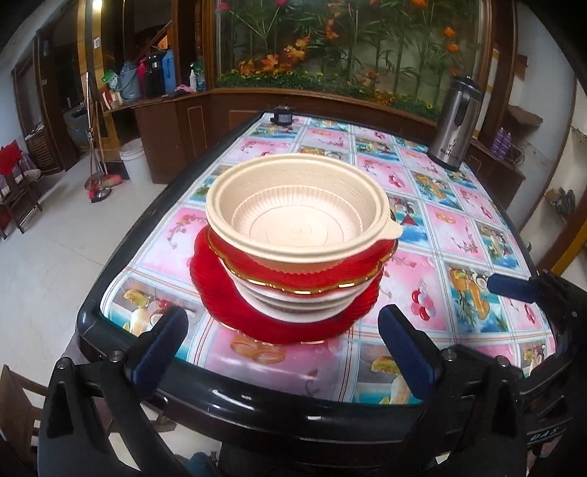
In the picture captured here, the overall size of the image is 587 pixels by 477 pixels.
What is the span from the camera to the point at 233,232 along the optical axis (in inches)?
5.54

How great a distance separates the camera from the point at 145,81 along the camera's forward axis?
1.12m

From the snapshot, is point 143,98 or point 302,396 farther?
point 143,98

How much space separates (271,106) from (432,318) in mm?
1441

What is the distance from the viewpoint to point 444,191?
17.42 inches

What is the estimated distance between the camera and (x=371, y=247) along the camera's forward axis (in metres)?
0.15

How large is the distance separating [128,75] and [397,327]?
197.2 centimetres

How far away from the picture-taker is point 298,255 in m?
0.13

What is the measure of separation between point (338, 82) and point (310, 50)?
27.6cm

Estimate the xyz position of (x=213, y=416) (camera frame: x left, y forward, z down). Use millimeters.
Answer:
(63, 154, 162)

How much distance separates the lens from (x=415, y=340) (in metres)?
0.07

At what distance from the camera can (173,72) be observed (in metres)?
1.13

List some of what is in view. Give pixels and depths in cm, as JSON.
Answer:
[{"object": "table", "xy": [330, 414], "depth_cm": 16.1}, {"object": "cream bowl", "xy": [293, 217], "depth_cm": 21.0}, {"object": "steel kettle", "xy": [454, 124], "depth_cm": 44.3}, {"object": "red gold-rimmed bowl", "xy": [256, 270], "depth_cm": 14.4}, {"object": "white bucket", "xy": [134, 161], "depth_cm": 154.4}, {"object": "red plate", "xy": [234, 308], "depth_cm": 18.5}]

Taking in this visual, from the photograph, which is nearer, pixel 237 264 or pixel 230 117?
pixel 237 264

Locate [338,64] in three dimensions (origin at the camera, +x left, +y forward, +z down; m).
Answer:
(-0.351, 1.053, -1.086)

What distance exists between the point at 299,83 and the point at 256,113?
72.2cm

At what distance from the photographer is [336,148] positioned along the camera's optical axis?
53.1cm

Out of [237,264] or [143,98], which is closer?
[237,264]
